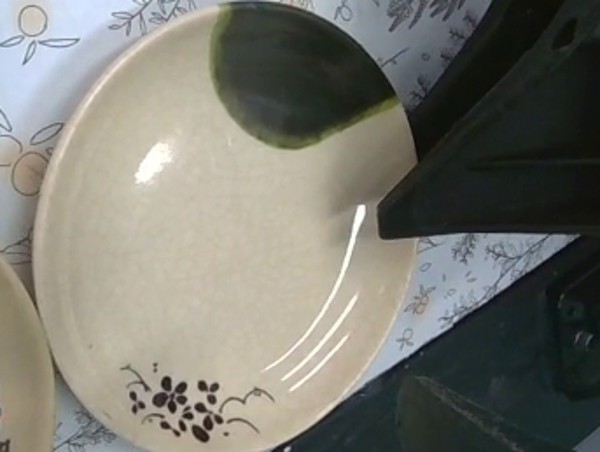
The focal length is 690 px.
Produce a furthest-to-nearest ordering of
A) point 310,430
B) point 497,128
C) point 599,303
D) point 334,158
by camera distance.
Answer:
1. point 599,303
2. point 310,430
3. point 334,158
4. point 497,128

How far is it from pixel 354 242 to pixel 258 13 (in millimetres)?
97

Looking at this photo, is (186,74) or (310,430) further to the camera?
(310,430)

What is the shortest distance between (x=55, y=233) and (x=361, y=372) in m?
0.135

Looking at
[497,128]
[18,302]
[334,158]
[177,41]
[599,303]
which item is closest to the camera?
[18,302]

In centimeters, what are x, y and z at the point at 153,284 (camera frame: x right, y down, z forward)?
(-4.8, 1.9, 22.1)

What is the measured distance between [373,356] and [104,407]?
111mm

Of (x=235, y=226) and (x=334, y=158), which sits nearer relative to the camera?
(x=235, y=226)

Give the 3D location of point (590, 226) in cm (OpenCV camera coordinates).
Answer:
(9.2, 0.1, 23.5)

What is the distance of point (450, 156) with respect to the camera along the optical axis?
9.24 inches

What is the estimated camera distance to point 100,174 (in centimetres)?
20.0

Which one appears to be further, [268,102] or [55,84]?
[268,102]

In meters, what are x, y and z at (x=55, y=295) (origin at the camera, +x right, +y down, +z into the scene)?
(-0.071, 0.020, 0.191)

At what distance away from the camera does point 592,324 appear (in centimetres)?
39.4

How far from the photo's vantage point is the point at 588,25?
208mm

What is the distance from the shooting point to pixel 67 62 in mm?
197

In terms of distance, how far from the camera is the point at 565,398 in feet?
1.342

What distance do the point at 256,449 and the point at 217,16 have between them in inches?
5.74

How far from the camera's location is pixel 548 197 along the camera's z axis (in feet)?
0.786

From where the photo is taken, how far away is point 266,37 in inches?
8.83

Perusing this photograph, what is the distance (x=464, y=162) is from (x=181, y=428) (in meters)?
0.129

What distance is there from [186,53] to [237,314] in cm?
9.1

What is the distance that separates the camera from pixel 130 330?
0.218 m
